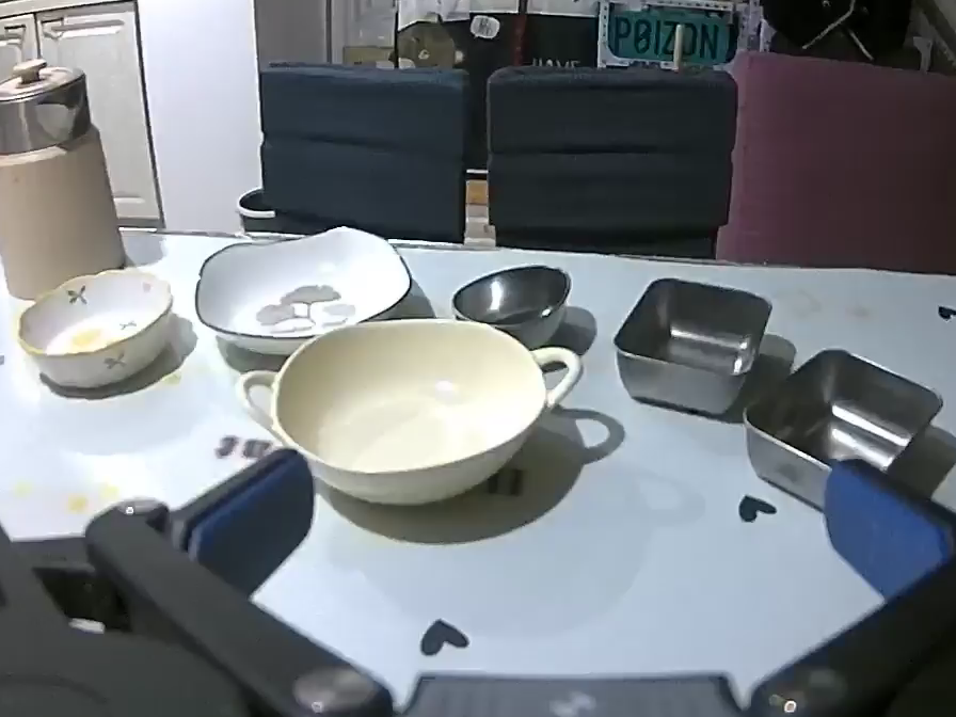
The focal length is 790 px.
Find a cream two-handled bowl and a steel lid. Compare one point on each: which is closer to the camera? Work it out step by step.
Cream two-handled bowl: pixel (408, 409), depth ≈ 54.5 cm
Steel lid: pixel (37, 118), depth ≈ 60.3 cm
Depths: 54.5 < 60.3
Closer: cream two-handled bowl
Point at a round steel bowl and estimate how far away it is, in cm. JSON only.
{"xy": [514, 299], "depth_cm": 65.6}
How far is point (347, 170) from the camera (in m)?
1.195
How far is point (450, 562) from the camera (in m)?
0.432
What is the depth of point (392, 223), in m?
1.210
